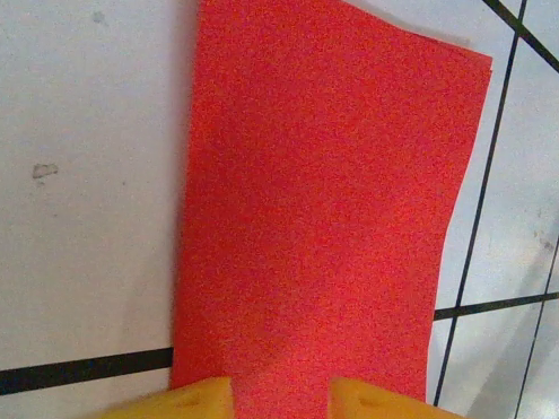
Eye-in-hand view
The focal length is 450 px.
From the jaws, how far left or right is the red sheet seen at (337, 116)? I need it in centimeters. 1.3 cm to the right
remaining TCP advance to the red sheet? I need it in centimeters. 2.9 cm
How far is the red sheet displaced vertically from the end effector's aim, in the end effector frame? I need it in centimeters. 5.2 cm up
